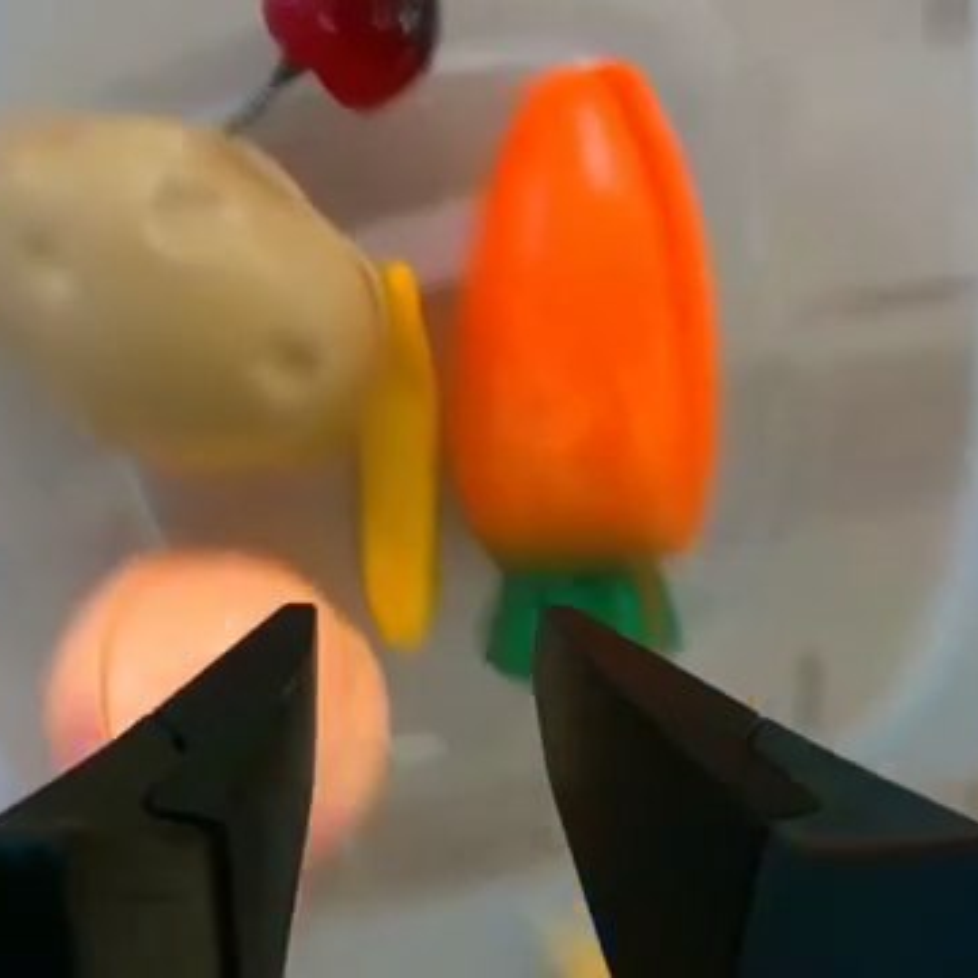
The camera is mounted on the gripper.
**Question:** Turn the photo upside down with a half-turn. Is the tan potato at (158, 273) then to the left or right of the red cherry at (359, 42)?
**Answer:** right

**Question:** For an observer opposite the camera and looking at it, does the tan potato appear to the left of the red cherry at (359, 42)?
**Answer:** no

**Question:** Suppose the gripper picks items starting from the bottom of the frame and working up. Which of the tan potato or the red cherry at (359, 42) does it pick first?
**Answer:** the tan potato

